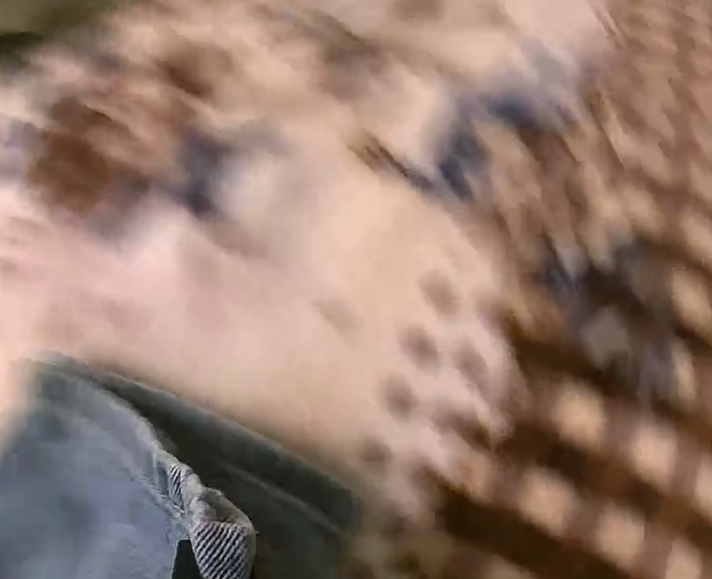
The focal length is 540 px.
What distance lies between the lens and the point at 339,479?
0.171 metres

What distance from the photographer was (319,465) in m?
0.174

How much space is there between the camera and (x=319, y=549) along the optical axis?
0.524ft

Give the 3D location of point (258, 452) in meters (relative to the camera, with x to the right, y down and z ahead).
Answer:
(-0.033, 0.056, 0.177)

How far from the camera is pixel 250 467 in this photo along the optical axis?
0.571ft

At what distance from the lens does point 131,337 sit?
0.213 m

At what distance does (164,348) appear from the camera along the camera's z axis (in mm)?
207

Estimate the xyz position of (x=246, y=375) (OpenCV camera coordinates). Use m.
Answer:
(-0.041, 0.032, 0.195)

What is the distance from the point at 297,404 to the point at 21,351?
14.6cm

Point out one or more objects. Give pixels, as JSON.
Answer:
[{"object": "pants", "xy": [70, 523]}]

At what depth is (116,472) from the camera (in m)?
0.171

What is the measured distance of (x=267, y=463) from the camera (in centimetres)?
17.5
